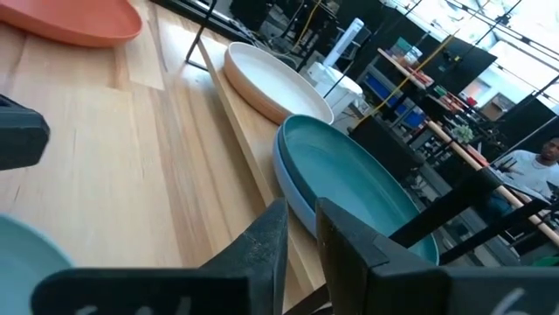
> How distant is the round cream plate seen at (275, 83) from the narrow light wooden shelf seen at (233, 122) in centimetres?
about 19.1 centimetres
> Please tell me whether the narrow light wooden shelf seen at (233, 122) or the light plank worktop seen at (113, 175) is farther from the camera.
the narrow light wooden shelf
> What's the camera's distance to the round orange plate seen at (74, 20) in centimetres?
about 33.2 centimetres
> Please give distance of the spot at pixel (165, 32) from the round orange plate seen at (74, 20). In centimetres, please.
about 15.2 centimetres
